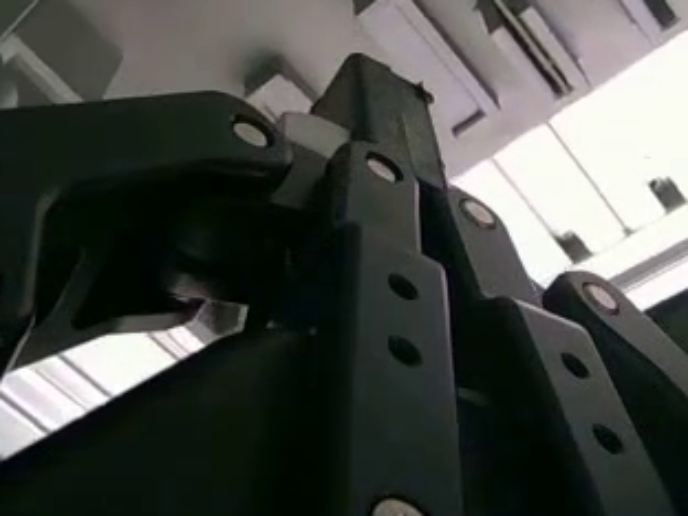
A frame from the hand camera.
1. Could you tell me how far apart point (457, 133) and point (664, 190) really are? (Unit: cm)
9.1 cm.
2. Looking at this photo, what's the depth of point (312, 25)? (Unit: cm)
27.5 cm.
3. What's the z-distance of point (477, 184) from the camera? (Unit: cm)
32.1 cm.
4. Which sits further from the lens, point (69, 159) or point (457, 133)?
Point (457, 133).
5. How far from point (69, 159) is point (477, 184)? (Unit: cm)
24.1 cm.
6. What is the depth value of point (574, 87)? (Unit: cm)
26.5 cm.
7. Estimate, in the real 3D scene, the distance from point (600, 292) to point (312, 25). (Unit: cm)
17.4 cm.
